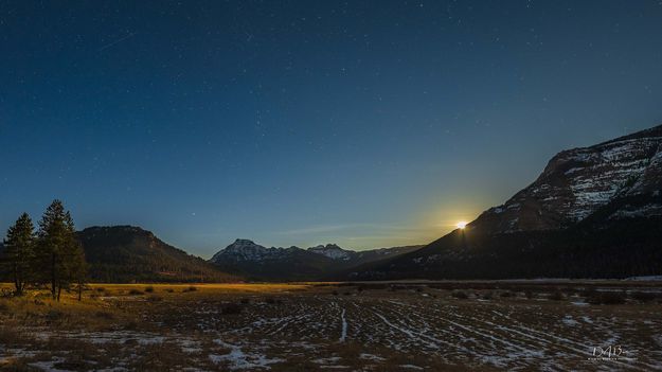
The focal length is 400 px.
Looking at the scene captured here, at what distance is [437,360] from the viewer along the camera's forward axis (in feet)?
51.1

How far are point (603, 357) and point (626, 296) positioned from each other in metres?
37.3

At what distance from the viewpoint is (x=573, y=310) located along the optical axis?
108 ft

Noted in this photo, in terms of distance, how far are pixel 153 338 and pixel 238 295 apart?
187ft

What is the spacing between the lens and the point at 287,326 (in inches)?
1108

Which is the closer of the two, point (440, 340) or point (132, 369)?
point (132, 369)

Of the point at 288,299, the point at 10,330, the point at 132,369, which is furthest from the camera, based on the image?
the point at 288,299

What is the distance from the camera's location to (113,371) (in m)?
11.7

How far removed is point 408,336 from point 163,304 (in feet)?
122

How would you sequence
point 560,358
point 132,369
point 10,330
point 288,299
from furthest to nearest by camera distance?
1. point 288,299
2. point 10,330
3. point 560,358
4. point 132,369

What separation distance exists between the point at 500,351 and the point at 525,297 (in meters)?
38.9

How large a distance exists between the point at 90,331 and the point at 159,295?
5254 cm

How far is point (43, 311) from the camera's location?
30.2 meters

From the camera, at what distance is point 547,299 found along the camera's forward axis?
46.8 meters

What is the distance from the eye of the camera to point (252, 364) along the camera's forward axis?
13.6 metres

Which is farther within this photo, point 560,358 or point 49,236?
point 49,236

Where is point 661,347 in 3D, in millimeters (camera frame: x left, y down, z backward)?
(-14757, 7190, -17797)

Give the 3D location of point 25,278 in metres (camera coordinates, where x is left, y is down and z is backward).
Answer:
(39.90, 12.05, -52.12)

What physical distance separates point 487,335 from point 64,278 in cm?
5128

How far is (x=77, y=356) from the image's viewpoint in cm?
1342

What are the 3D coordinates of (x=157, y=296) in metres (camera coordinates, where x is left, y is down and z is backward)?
(29.20, 18.52, -67.00)

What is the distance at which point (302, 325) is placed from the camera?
28.5 metres

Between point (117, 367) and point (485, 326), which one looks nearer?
point (117, 367)
